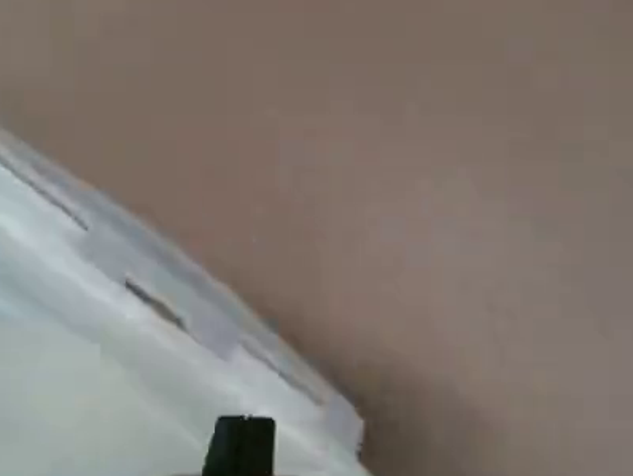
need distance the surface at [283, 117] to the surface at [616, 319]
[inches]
roughly 8.6 inches
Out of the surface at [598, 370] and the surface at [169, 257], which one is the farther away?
the surface at [598, 370]
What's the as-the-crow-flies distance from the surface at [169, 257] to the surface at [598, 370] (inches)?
roughly 10.5 inches
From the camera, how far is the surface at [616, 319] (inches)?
roughly 13.9 inches
